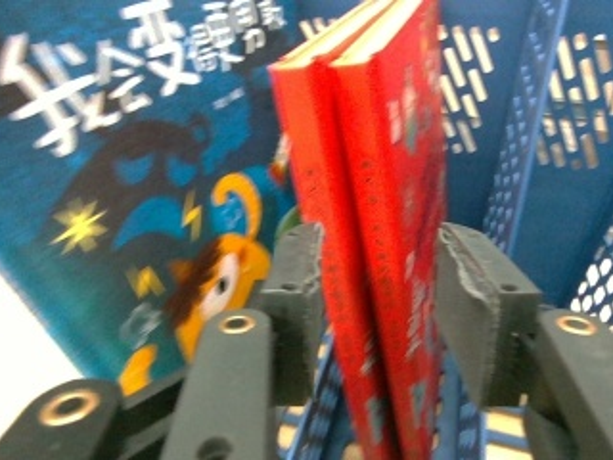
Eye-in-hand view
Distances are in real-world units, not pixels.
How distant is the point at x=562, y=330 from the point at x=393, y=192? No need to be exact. Looks like 3 inches.
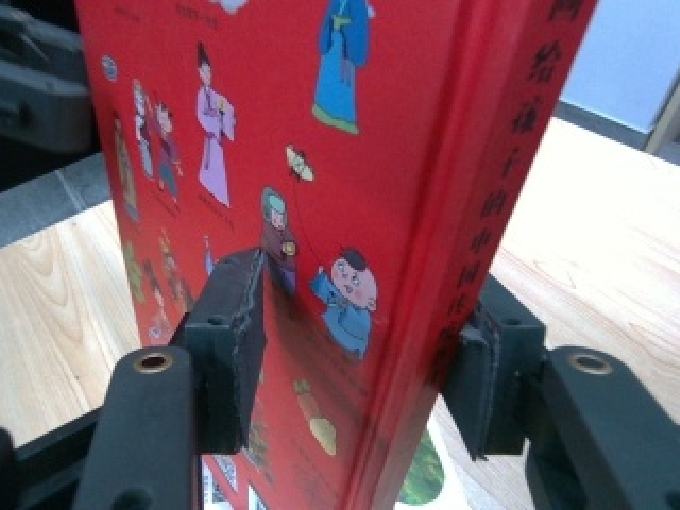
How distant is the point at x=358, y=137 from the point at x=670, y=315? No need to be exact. Looks like 13 inches.
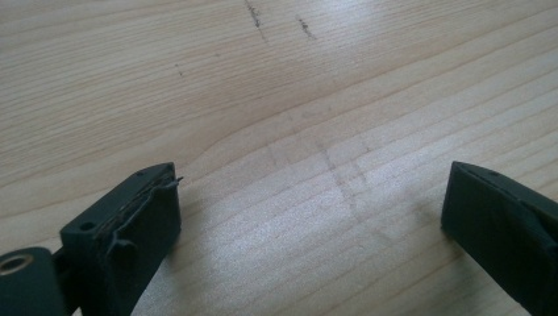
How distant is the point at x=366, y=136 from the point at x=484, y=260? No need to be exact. Looks like 2 inches.
